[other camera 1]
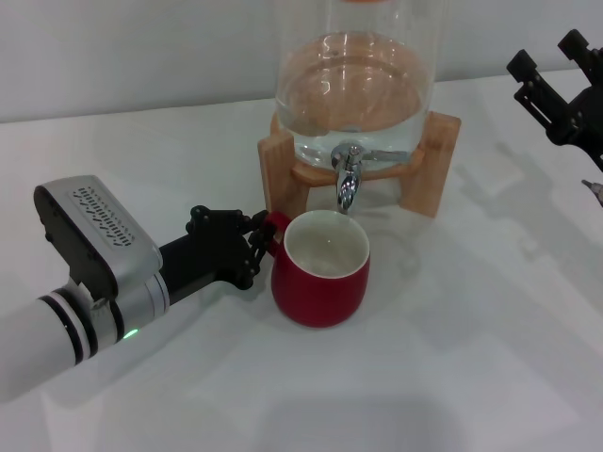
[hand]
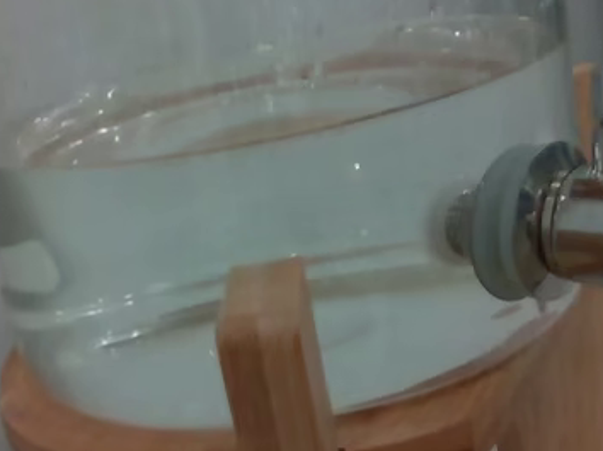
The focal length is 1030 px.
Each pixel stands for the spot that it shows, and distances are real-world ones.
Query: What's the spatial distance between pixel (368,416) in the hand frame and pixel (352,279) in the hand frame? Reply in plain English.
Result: 28 mm
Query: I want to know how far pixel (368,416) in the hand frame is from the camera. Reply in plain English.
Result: 211 mm or so.
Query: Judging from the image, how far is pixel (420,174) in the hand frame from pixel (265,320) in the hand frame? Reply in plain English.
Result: About 58 mm.
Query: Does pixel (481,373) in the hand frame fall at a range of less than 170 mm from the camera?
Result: No.
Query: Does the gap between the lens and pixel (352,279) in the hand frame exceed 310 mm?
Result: No.
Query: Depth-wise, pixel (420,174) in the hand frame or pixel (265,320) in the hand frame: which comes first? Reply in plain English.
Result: That would be pixel (265,320) in the hand frame.
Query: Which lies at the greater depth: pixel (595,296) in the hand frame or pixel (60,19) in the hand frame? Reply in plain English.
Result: Pixel (595,296) in the hand frame, it's more distant.
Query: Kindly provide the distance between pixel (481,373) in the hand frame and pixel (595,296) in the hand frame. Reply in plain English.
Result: It comes to 109 mm.
